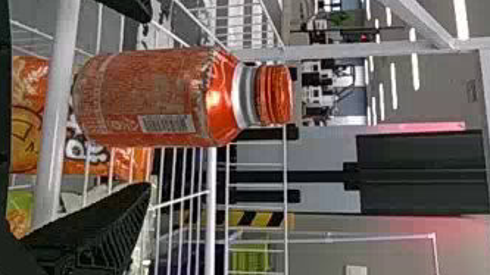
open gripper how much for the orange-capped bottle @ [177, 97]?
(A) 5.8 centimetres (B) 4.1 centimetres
(A)
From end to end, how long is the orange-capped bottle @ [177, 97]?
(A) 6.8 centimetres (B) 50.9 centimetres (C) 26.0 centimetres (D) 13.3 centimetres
(D)
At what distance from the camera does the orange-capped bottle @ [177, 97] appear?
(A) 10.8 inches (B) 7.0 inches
(B)
